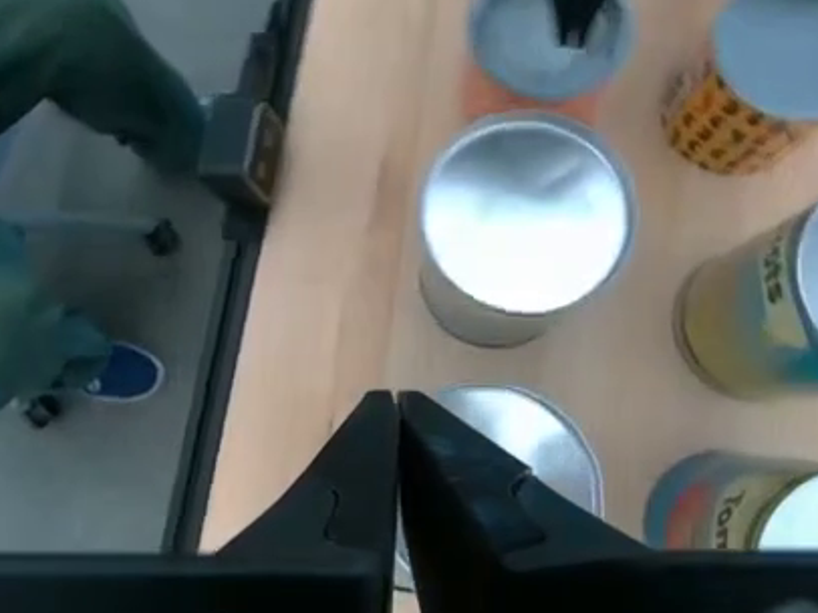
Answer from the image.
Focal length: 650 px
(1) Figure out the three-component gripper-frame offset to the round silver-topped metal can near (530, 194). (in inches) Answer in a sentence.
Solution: The round silver-topped metal can near (530, 194) is 2.0 in to the right, 0.6 in up and 4.5 in forward.
